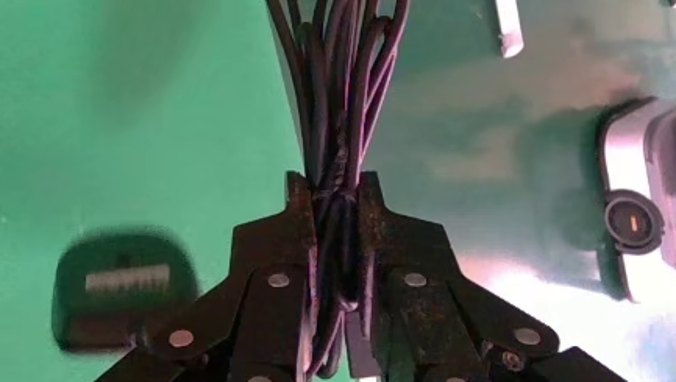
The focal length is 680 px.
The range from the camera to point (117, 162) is 0.361 m.
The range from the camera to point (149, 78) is 0.371 m.
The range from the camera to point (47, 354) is 0.339 m.
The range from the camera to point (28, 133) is 0.331 m.
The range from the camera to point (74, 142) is 0.346 m.
